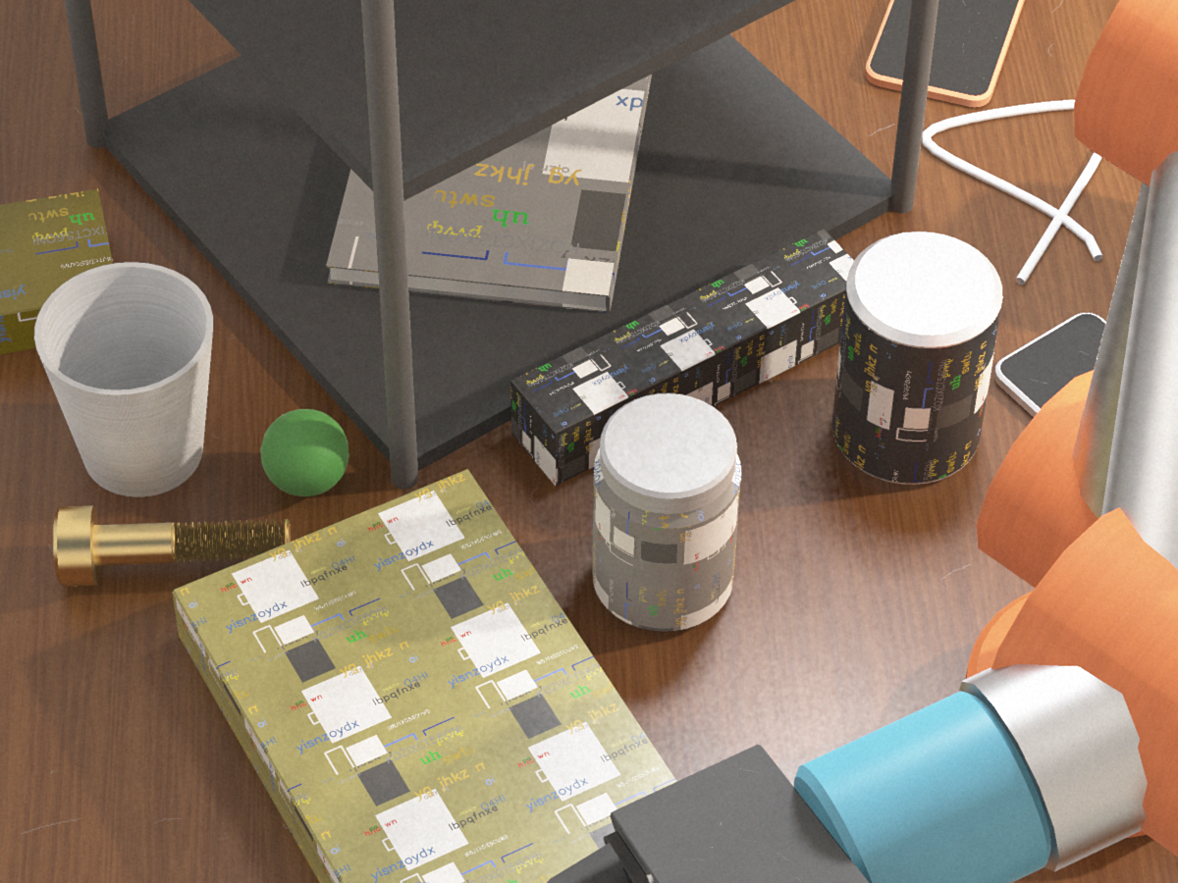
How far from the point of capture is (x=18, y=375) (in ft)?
5.316

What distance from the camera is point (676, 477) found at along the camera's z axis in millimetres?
1446

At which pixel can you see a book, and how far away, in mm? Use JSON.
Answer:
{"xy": [418, 697], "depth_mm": 1452}

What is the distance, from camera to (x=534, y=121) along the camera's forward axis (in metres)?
1.457

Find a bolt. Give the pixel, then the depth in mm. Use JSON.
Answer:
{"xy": [150, 543], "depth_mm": 1518}

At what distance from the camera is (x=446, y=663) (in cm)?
146.4

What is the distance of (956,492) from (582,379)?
0.192 m

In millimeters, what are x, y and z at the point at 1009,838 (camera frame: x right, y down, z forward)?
(144, 136, 1098)

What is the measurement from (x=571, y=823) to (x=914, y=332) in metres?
0.285

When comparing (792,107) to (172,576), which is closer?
(172,576)

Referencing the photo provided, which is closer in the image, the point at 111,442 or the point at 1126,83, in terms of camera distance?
the point at 1126,83

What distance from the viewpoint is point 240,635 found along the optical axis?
4.833 ft

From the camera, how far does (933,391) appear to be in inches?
59.89

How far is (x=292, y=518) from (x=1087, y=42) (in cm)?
54.2

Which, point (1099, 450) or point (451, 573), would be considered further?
point (451, 573)

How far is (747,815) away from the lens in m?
1.129

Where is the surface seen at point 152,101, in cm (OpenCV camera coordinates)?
(-23.6, -18.4, 173.2)

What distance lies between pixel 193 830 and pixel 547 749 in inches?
6.49

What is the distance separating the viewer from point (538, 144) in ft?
5.560
